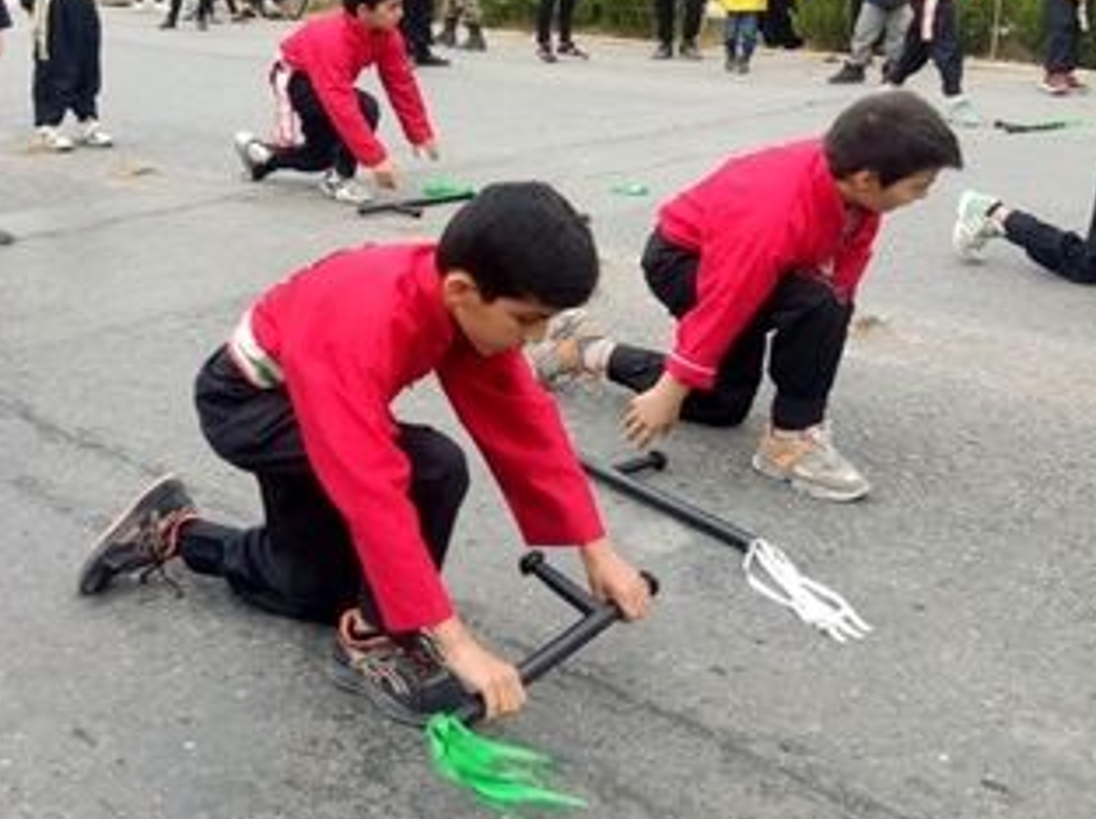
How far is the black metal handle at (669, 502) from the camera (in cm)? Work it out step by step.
Edges: (582, 454), (753, 540)
Real size ≈ 42.1 cm
Size in pixels = √((753 − 582)² + (540 − 454)²) = 191 px
Focal length ≈ 1510 px
Distance = focal length × real size ÷ size in pixels = 1510 × 42.1 ÷ 191 = 332.8 cm
